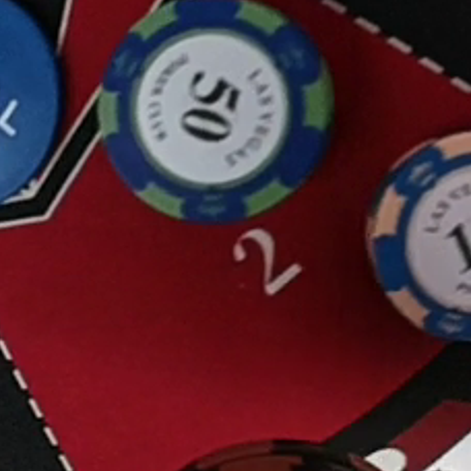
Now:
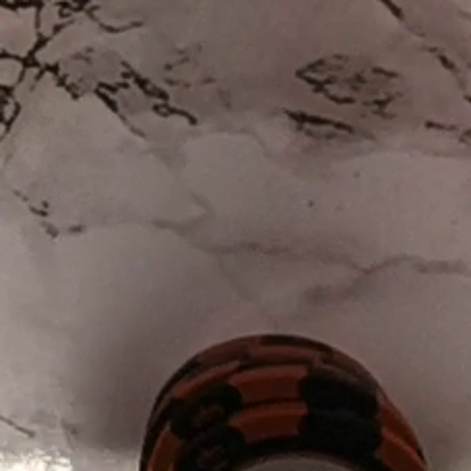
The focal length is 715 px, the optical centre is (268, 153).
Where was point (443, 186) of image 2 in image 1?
out of view
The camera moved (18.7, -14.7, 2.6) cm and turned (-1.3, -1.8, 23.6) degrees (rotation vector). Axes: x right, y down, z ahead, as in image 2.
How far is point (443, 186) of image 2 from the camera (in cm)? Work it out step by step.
Same point in image 1: out of view, so can't triangulate
Depth by eye ≈ 10.1 cm
